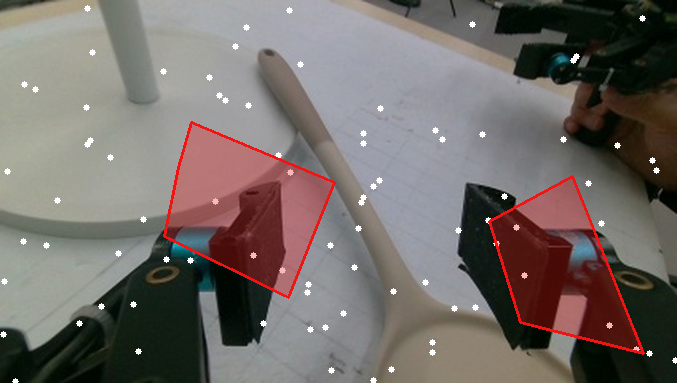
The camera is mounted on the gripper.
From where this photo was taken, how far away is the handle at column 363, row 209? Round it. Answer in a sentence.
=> The handle at column 363, row 209 appears at a camera distance of 19 cm.
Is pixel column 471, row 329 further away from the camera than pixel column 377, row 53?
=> no
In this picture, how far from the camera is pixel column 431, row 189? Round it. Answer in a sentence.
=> From the lens, pixel column 431, row 189 is about 24 cm away.
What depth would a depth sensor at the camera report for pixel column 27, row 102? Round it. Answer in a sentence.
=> Relative to the camera, pixel column 27, row 102 sits at a depth of 21 cm.
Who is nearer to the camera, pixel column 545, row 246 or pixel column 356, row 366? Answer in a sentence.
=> Looking at pixel column 545, row 246 and pixel column 356, row 366, the camera sits closer to pixel column 545, row 246.
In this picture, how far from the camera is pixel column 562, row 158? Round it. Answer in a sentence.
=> The camera sees pixel column 562, row 158 at a depth of 30 cm.
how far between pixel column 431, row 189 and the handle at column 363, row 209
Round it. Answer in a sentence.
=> distance from pixel column 431, row 189 to the handle at column 363, row 209 is roughly 7 cm
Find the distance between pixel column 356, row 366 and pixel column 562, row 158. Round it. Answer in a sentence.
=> From pixel column 356, row 366 to pixel column 562, row 158 it is 26 cm.
